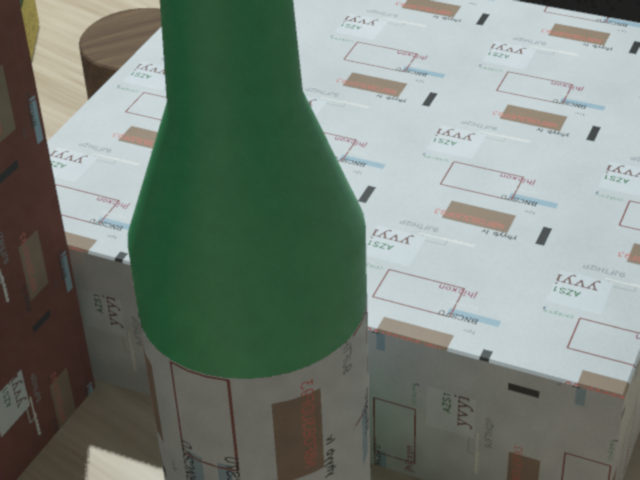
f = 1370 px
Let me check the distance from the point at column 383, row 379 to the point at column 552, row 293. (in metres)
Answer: 0.060
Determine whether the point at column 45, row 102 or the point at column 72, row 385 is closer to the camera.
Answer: point at column 72, row 385
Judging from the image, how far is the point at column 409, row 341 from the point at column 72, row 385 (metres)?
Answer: 0.131
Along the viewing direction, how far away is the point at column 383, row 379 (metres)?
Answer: 0.436
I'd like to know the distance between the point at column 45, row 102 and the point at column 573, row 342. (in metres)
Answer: 0.321
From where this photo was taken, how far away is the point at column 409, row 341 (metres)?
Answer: 0.420
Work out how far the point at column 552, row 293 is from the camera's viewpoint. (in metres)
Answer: 0.434
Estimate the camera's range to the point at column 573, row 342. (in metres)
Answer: 0.416
